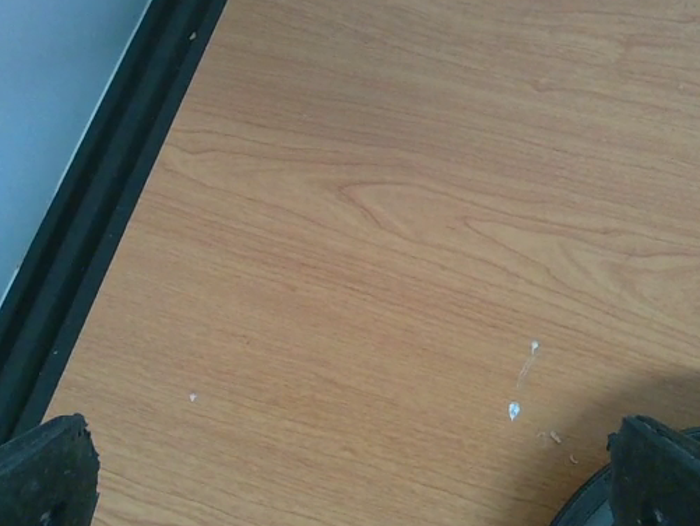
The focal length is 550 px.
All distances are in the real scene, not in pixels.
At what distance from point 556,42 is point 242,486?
303 mm

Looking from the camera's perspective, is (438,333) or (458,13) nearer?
(438,333)

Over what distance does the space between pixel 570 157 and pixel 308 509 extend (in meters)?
0.232

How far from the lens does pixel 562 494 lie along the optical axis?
0.863 feet

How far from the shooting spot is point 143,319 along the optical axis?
0.933ft

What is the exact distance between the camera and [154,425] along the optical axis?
0.271 m

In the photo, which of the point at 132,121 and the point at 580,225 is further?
the point at 132,121

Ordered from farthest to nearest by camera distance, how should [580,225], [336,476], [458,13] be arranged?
1. [458,13]
2. [580,225]
3. [336,476]

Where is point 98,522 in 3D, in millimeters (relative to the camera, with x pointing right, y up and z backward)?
(-120, -123, -260)

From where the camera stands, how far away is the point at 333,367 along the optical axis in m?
0.278

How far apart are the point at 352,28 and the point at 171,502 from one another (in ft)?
0.916

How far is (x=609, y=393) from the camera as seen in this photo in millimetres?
274

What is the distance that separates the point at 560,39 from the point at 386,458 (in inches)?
10.24

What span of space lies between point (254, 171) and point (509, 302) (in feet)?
0.509

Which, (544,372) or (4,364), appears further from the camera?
(4,364)

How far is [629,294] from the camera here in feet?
0.940

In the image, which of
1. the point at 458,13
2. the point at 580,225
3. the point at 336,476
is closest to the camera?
the point at 336,476

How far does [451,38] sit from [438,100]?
0.142ft

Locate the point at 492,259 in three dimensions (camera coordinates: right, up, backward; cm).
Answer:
(7.6, 0.2, -29.2)

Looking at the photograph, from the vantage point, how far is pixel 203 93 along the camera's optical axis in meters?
0.317

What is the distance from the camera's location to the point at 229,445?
0.269 meters

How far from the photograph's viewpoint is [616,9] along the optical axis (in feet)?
1.083

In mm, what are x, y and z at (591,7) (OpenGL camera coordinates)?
(149, 157, -331)
